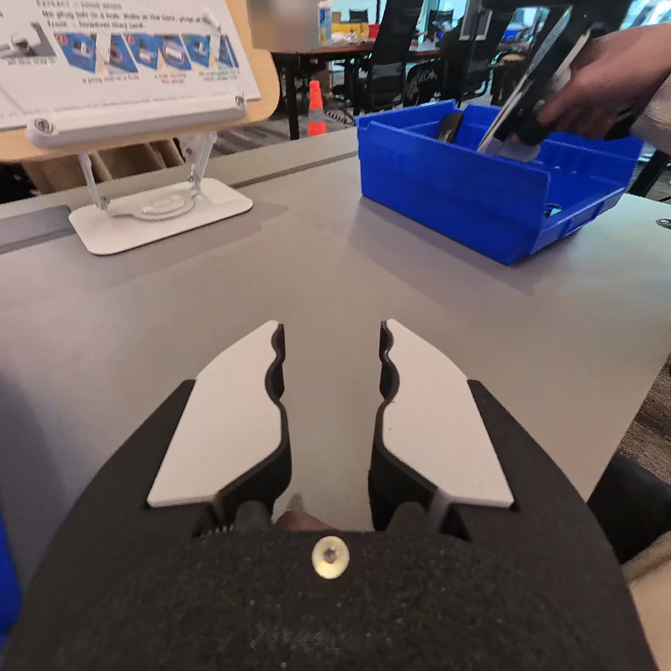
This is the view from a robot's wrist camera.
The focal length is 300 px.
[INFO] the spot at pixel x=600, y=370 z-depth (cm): 24.6
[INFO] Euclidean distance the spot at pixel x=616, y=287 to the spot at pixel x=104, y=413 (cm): 49.1
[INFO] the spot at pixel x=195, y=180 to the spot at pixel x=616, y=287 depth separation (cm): 16.1
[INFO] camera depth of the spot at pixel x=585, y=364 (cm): 25.1
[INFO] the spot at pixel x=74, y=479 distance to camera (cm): 18.6
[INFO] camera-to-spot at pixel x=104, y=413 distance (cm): 21.9
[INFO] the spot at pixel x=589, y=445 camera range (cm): 20.2
